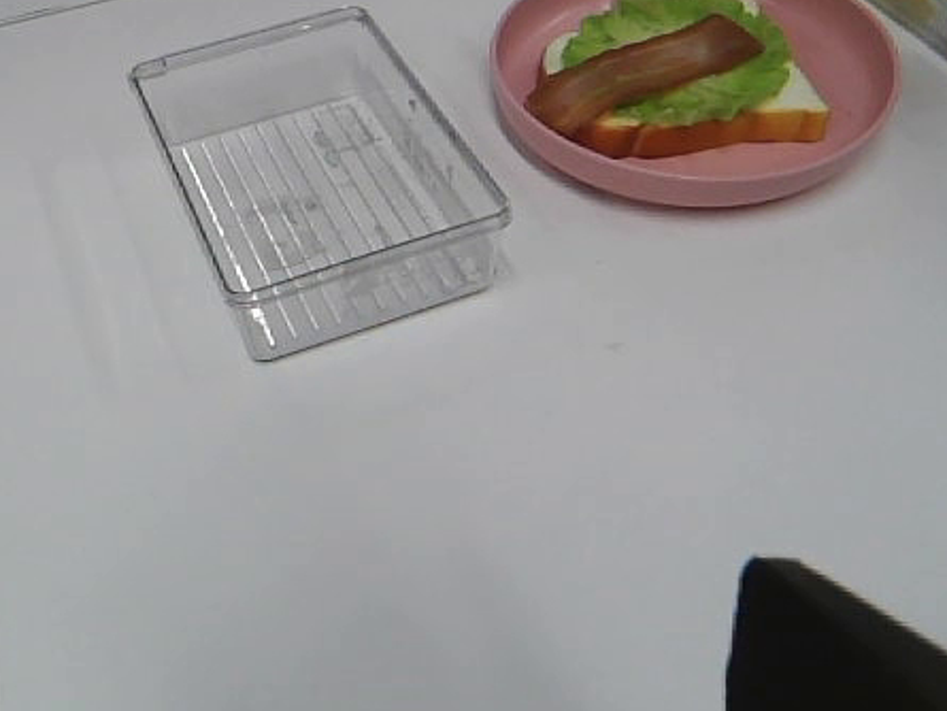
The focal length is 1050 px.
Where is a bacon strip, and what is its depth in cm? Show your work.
Pixel: (713, 43)
Opposite edges: (534, 116), (741, 29)
Size in pixels = √((741 − 534)² + (116 − 29)²) = 225 px
Actual size ≈ 12.2 cm
Depth = focal length × actual size / size in pixels = 1050 × 12.2 / 225 = 56.9 cm
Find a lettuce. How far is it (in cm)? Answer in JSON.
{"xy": [639, 15], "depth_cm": 58.8}
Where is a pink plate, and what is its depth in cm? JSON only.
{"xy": [848, 54], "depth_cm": 57.5}
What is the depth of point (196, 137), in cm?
58.9
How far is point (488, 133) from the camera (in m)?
0.578
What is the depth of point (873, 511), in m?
0.409
